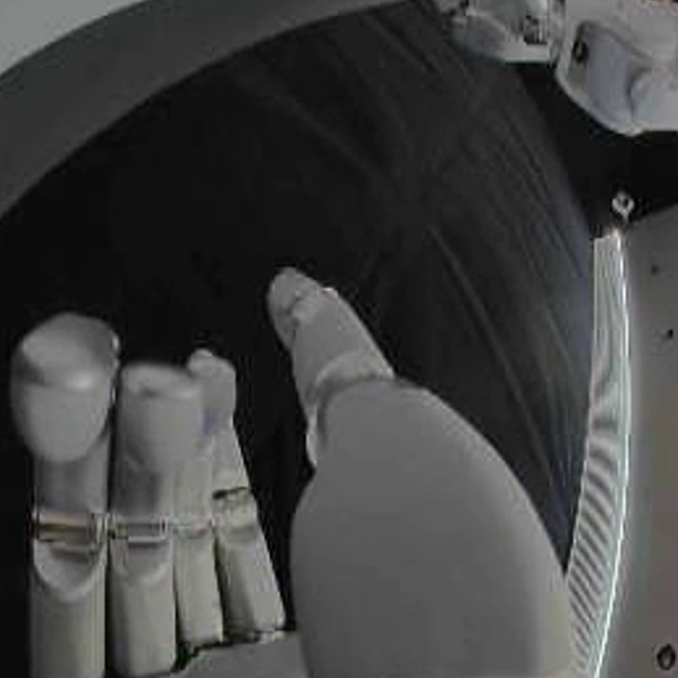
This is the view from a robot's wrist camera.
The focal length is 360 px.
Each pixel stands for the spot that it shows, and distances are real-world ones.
* **the spot at pixel <488, 187> ↔ the spot at pixel <579, 302> distance:** 1.08 m
* **more distant of the spot at pixel <438, 119> / the spot at pixel <255, 200>:** The spot at pixel <438, 119>
* **d_depth(the spot at pixel <579, 302>, the spot at pixel <488, 187>):** 0.57 m
